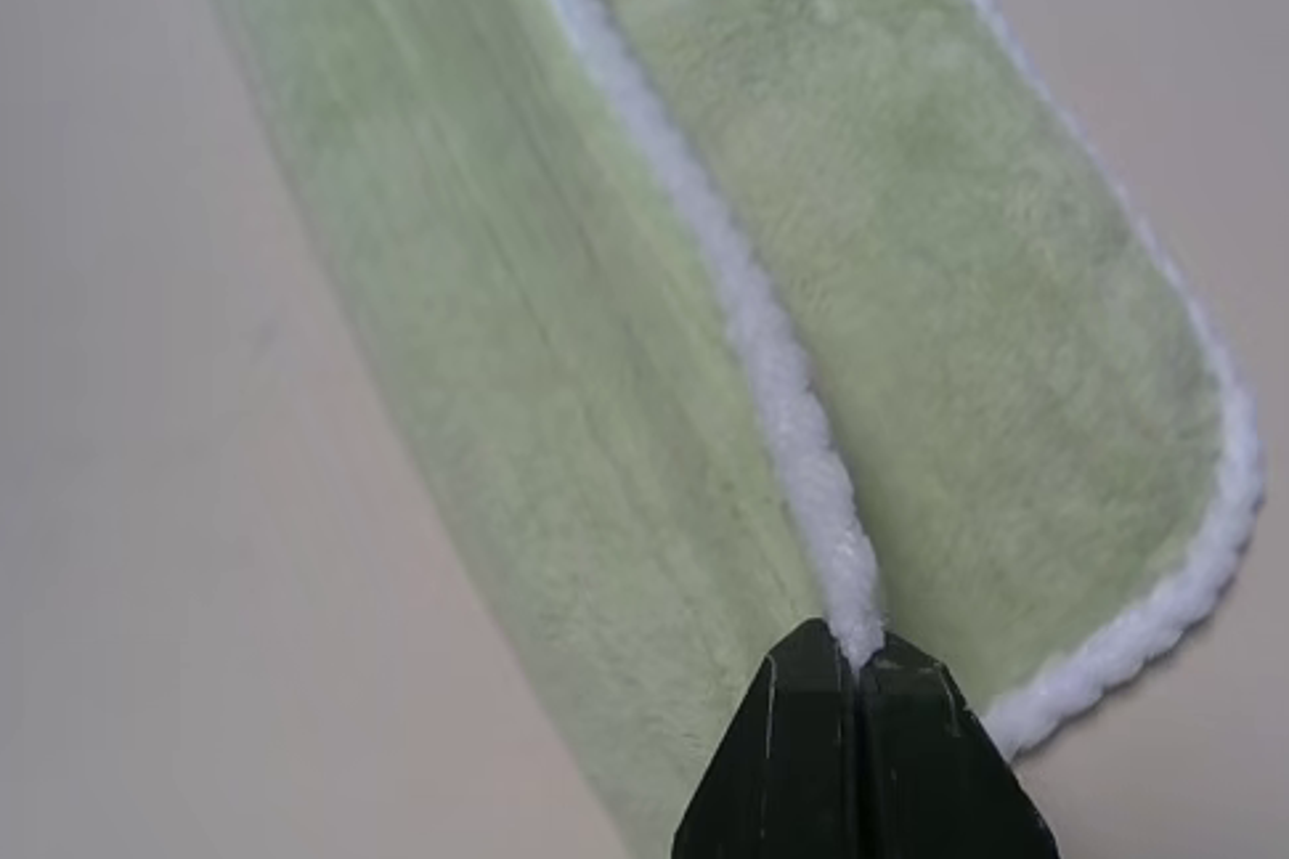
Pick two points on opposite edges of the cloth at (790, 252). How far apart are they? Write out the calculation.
Physical size ≈ 12.2 cm
Opposite edges: (407, 439), (1065, 119)
Size in the image = sqrt((1065 - 407)^2 + (439 - 119)^2) = 732 px
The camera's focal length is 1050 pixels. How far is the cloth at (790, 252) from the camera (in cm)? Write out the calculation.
Distance from the camera = focal length * physical size / size in the image = 1050 * 12.2 / 732 = 17.5 cm
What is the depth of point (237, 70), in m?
0.194
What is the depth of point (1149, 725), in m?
0.150
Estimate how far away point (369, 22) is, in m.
0.189
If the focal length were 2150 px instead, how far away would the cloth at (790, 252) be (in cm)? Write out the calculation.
Distance from the camera = focal length * physical size / size in the image = 2150 * 12.2 / 732 = 35.8 cm
